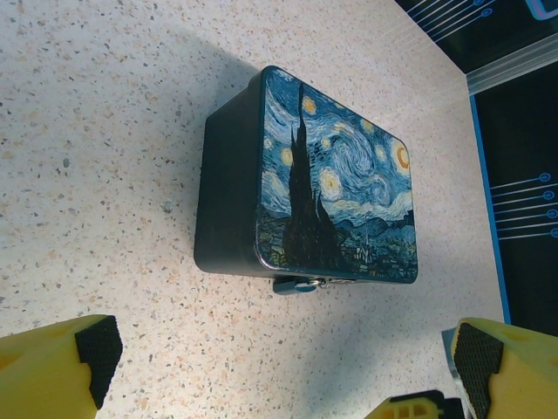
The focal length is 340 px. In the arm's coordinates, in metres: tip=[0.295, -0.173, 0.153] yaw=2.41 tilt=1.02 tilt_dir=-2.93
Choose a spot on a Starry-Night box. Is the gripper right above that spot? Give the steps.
Starry-Night box: at (305, 205)
Going straight down, the gripper lands at: (115, 320)
Offset right in the image: about 0.079 m
Offset up in the image: about 0.068 m
Image right, in the arm's axes = (cos(yaw), sin(yaw)) = (cos(2.41), sin(2.41)) = (-0.744, 0.668)
Image up, in the arm's axes = (-sin(yaw), cos(yaw)) = (-0.668, -0.744)
Move = offset right * image right + offset up * image up = 0.079 * (-0.744, 0.668) + 0.068 * (-0.668, -0.744) = (-0.104, 0.002) m
Target = tip + move = (0.295, -0.173) + (-0.104, 0.002) = (0.191, -0.171) m
Distance to move = sqrt((-0.104)^2 + 0.002^2) = 0.104 m
Lined up (within 0.02 m)? 0.104 >= 0.02, so no
